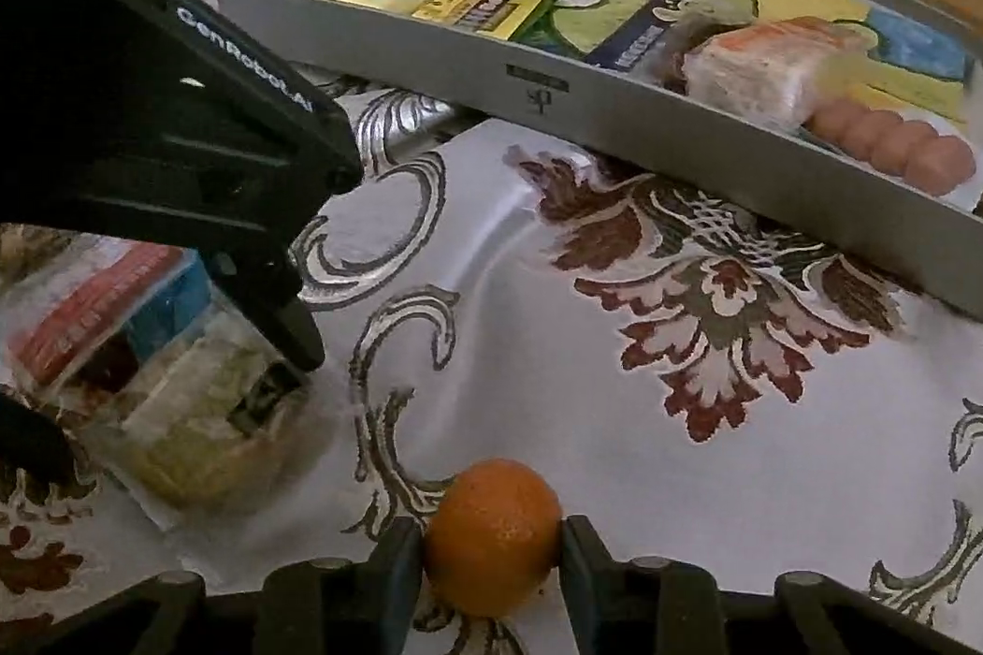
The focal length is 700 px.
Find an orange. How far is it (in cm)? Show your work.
Pixel: (495, 525)
Endpoints: (450, 603), (536, 474)
Size in the image = √((536 − 450)² + (603 − 474)²) = 155 px
Physical size ≈ 3.0 cm
Depth = focal length × physical size / size in the image = 700 × 3.0 / 155 = 13.5 cm
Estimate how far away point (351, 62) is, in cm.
26.4
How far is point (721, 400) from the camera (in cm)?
18.3
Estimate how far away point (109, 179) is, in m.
0.103
